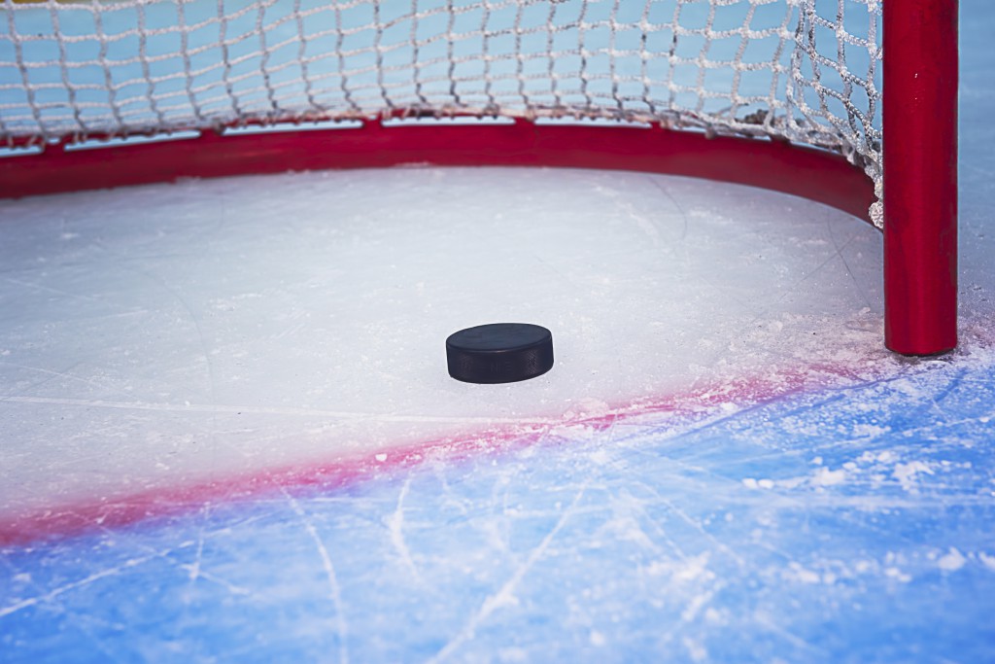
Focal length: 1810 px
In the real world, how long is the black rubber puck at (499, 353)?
0.08 m

